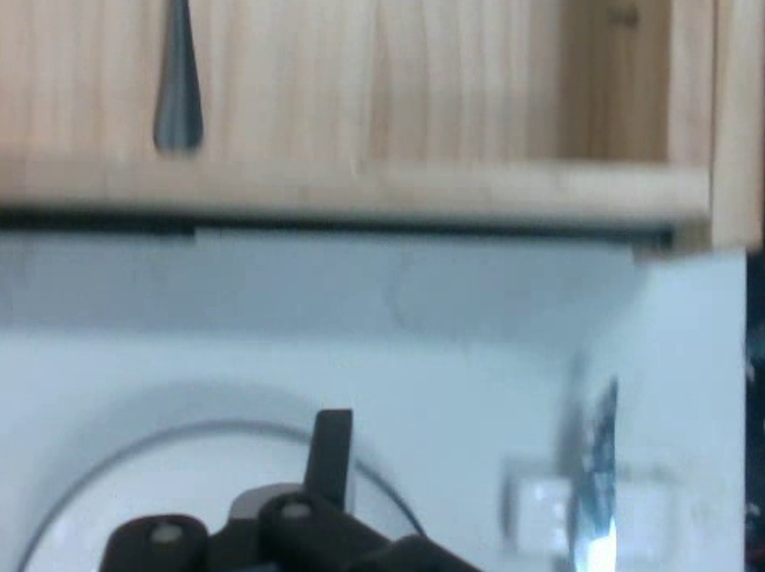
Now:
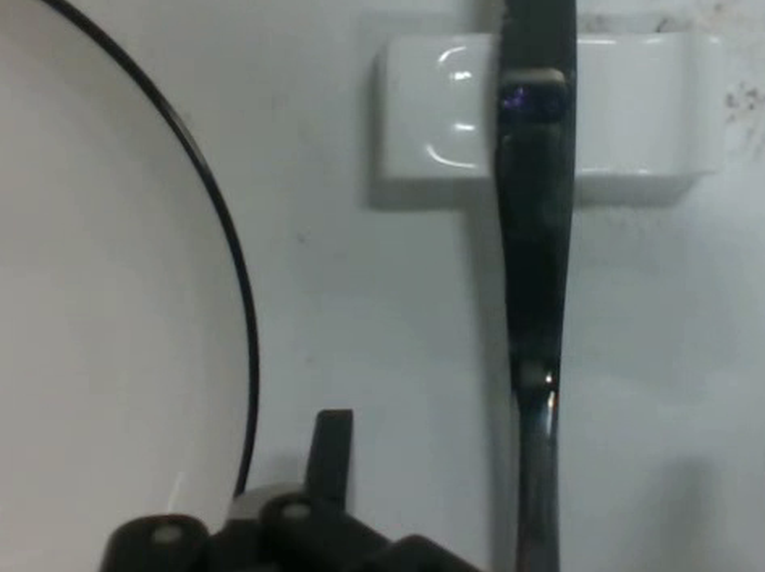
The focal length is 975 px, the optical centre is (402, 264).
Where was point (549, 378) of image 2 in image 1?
out of view
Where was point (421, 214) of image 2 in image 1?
[531, 565]
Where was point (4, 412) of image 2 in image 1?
out of view
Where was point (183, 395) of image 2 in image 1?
out of view
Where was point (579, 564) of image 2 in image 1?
out of view
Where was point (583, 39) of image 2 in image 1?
[618, 485]
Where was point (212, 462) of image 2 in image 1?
out of view
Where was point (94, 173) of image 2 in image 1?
hidden
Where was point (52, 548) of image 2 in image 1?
out of view
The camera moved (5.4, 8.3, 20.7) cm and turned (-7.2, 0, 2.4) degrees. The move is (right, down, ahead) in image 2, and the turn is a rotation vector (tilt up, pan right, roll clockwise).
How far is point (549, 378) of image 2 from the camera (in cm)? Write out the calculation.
In image 1: out of view, so can't triangulate
Estimated depth ≈ 21.0 cm
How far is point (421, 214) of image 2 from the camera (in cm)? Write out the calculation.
In image 1: (531, 565)
Lens distortion: small
Corrected for the turn = (531, 565) rotated by (7.2, 0, -2.4) degrees = (537, 430)
Parallax in y = 430 - 214 = 216 px
Pixels from centre = 430 - 264 = 166 px
Depth = (focal length × move down - pixels from centre × move ahead) / parallax = (975 × 8.3 - 166 × 20.7) / 216 = (8092.5 - 3436.2) / 216 = 4656.3 / 216 = 21.6 cm
